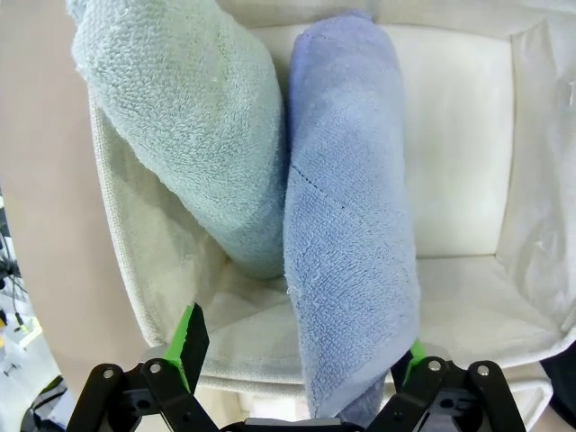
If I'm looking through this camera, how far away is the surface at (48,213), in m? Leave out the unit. 0.315
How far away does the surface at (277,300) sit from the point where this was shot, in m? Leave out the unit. 0.236
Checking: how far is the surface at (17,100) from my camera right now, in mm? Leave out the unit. 269
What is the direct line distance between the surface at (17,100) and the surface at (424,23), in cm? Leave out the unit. 42.7
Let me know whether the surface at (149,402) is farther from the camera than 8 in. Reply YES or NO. NO.
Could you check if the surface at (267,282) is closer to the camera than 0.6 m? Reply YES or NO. YES.
